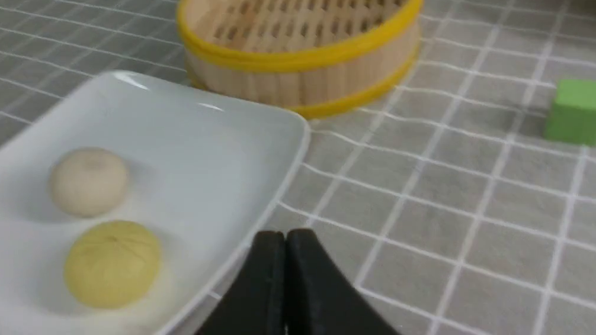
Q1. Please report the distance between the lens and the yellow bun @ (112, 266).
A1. Close to 30.2cm.

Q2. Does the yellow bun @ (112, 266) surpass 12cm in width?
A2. No

